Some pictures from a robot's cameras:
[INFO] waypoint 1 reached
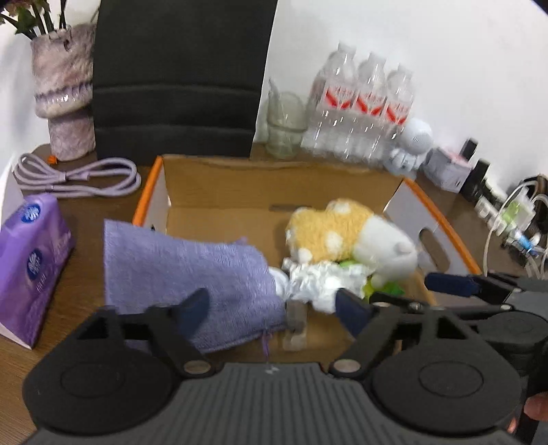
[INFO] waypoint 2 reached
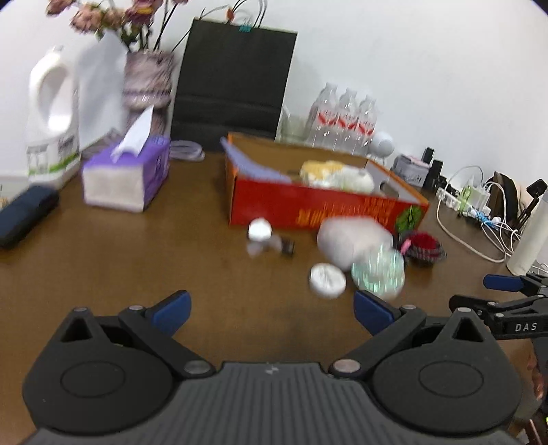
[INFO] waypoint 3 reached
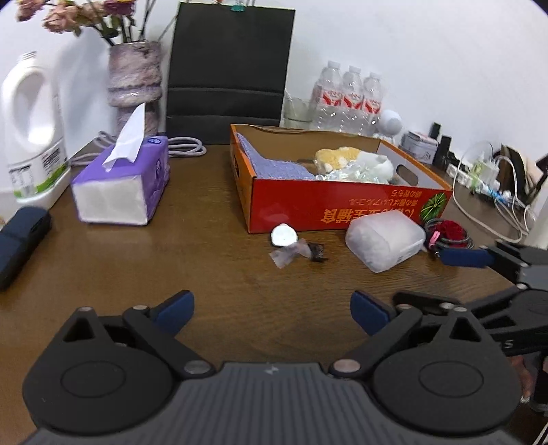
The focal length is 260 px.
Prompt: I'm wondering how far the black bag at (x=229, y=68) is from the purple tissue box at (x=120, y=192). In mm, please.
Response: approx. 367 mm

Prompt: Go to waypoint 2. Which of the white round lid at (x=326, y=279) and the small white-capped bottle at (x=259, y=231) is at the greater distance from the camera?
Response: the small white-capped bottle

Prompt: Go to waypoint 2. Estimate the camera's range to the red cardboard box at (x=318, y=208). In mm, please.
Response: approx. 338 mm

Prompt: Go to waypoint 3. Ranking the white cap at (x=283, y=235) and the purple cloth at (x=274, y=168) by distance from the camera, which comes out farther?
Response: the purple cloth

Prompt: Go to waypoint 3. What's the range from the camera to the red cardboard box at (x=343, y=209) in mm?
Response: approx. 302 mm

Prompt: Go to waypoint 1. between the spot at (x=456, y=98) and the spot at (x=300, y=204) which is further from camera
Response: the spot at (x=456, y=98)

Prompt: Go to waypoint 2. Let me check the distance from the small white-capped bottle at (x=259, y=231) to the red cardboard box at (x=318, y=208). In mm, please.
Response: approx. 86 mm

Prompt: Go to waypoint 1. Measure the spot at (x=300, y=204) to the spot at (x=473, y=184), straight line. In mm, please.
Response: approx. 507 mm

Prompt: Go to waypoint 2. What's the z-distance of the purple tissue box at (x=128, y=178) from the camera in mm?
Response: approx. 290 mm

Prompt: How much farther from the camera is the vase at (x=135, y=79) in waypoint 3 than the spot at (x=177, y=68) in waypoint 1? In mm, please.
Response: 135 mm

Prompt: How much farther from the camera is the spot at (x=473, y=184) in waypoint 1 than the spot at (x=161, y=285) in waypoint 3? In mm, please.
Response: 278 mm

